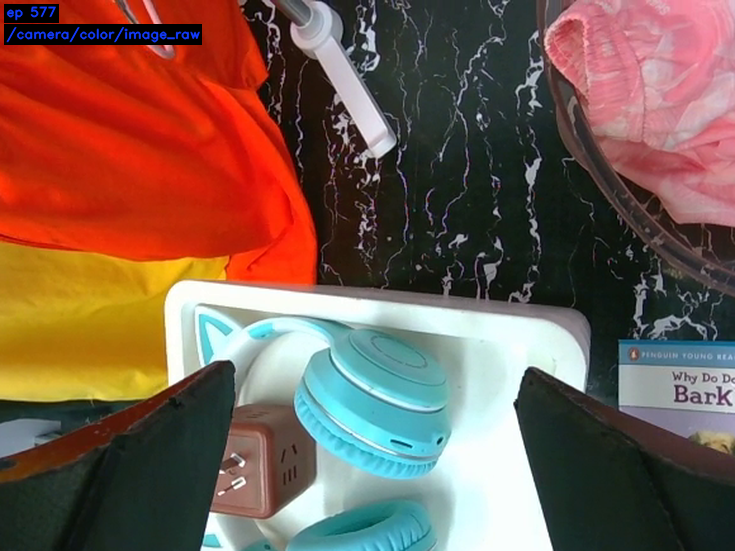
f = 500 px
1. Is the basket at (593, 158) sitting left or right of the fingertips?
Right
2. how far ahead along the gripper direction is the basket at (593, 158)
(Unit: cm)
26.0 centimetres
